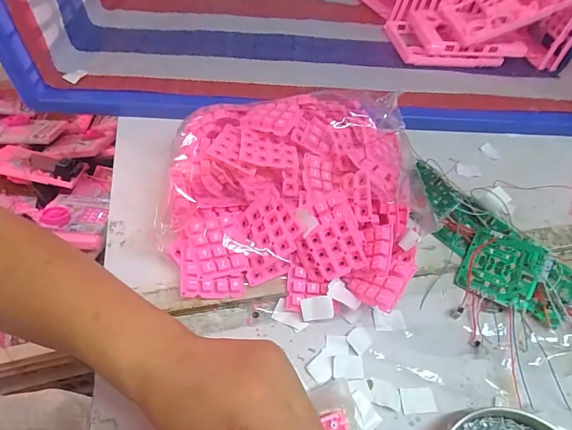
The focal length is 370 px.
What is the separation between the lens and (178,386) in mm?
206

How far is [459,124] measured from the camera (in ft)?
1.762

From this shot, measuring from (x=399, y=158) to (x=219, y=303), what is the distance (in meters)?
0.247

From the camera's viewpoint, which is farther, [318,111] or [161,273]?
[318,111]

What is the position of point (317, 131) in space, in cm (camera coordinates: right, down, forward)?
(3.4, -9.0, 39.3)

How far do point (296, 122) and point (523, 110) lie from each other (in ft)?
1.245

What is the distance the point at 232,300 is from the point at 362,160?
18.5 centimetres

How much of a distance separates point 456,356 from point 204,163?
30.2cm

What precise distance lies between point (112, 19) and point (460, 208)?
62.3 cm

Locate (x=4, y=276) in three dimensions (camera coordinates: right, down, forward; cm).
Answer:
(-19.5, 4.3, 25.5)

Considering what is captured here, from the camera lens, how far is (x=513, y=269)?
1.236ft

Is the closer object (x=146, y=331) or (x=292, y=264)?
(x=146, y=331)

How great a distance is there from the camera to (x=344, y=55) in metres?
0.604

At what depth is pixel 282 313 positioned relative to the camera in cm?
35.2

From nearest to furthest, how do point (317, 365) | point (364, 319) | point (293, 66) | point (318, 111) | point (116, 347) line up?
point (116, 347) → point (317, 365) → point (364, 319) → point (318, 111) → point (293, 66)

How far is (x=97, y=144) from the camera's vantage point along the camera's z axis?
0.898 m

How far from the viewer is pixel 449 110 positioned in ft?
1.762

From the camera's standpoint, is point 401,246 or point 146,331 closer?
point 146,331

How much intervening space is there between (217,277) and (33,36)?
400mm

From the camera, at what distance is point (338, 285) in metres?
0.354

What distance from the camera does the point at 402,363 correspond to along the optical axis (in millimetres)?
333

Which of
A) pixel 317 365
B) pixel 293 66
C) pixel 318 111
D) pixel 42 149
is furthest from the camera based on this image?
pixel 42 149

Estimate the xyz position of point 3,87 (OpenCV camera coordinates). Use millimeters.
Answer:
(-767, -347, 998)
